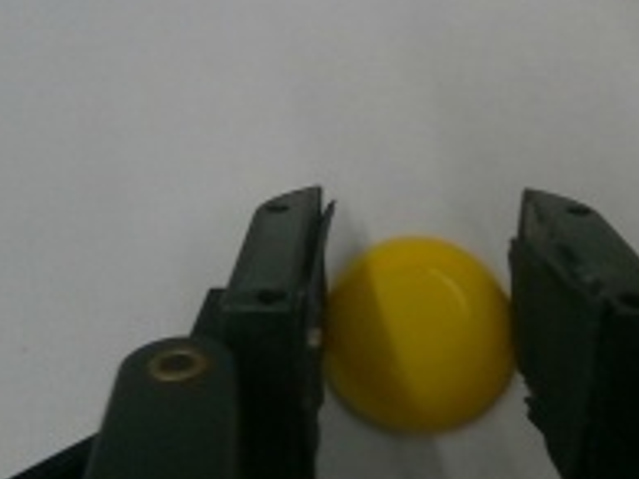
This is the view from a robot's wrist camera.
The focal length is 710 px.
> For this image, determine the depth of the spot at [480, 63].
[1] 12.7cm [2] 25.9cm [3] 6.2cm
[1] 12.7cm
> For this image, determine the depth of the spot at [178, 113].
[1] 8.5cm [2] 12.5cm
[2] 12.5cm
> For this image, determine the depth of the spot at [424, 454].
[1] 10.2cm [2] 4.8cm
[1] 10.2cm
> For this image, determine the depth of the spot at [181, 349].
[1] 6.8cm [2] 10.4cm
[1] 6.8cm
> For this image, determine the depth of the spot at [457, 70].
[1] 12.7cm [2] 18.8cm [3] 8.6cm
[1] 12.7cm
